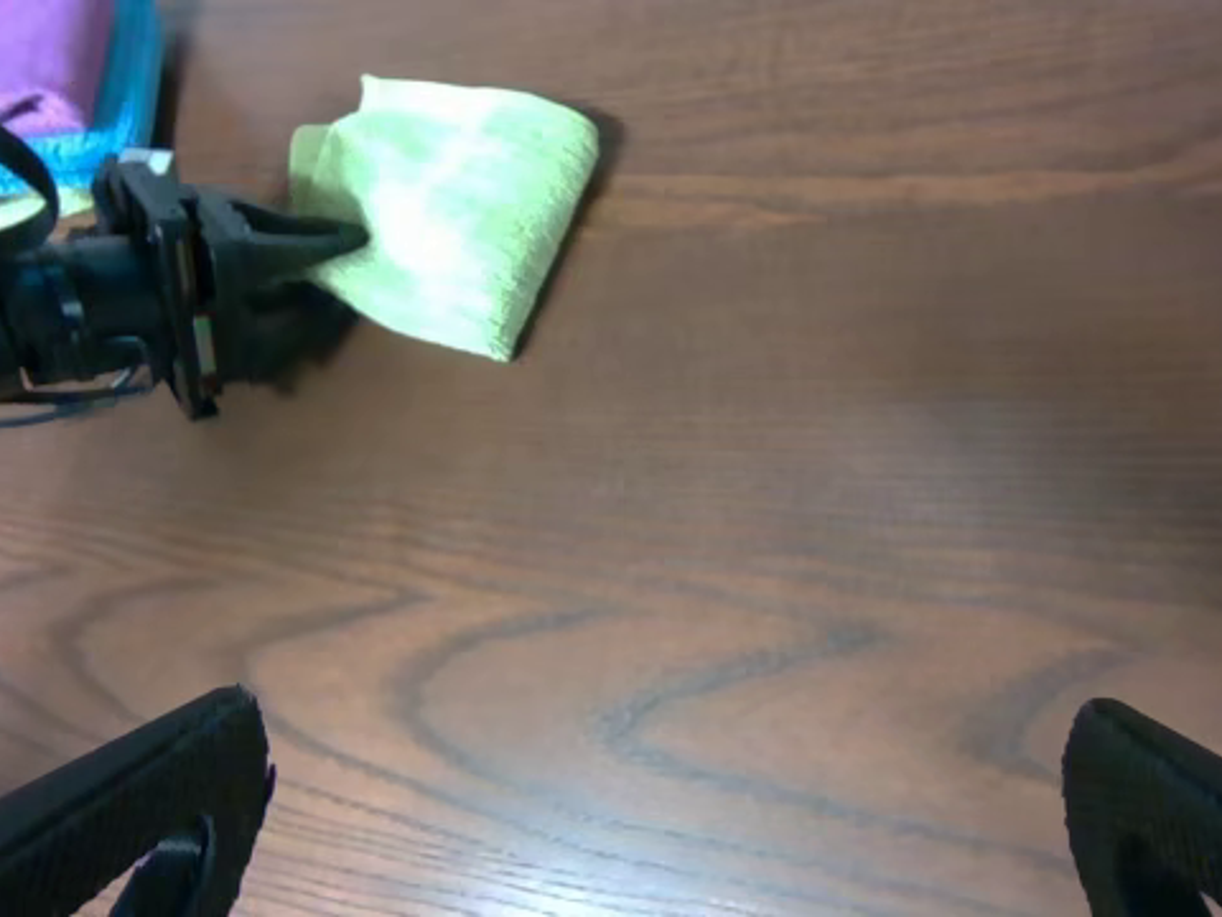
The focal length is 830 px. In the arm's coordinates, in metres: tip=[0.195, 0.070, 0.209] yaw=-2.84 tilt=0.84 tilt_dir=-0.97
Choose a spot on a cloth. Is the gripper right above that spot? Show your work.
Cloth: at (451, 166)
Going straight down, the gripper lands at: (853, 769)
Gap right in the picture: about -0.159 m
Gap up in the picture: about 0.262 m
Picture right, in the arm's axes = (cos(yaw), sin(yaw)) = (cos(-2.84), sin(-2.84)) = (-0.955, -0.297)
Picture up, in the arm's axes = (-sin(yaw), cos(yaw)) = (0.297, -0.955)
Move = gap right * picture right + gap up * picture up = -0.159 * (-0.955, -0.297) + 0.262 * (0.297, -0.955) = (0.230, -0.203) m
Target = tip + move = (0.195, 0.070) + (0.230, -0.203) = (0.425, -0.133) m
Distance to move = sqrt(0.230^2 + (-0.203)^2) = 0.307 m
Lined up (within 0.02 m)? 0.307 >= 0.02, so no
